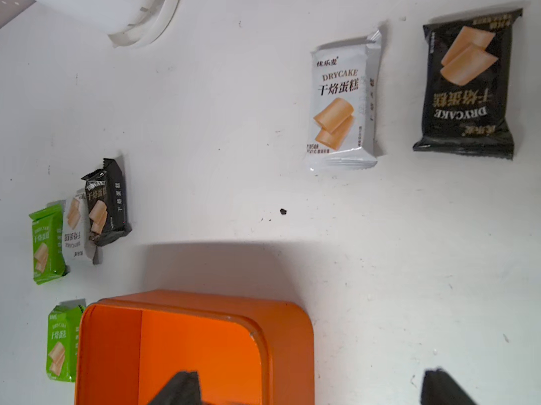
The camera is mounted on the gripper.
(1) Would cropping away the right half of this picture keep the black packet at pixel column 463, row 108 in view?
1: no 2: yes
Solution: 1: no
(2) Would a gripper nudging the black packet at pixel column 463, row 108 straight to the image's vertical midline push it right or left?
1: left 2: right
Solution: 1: left
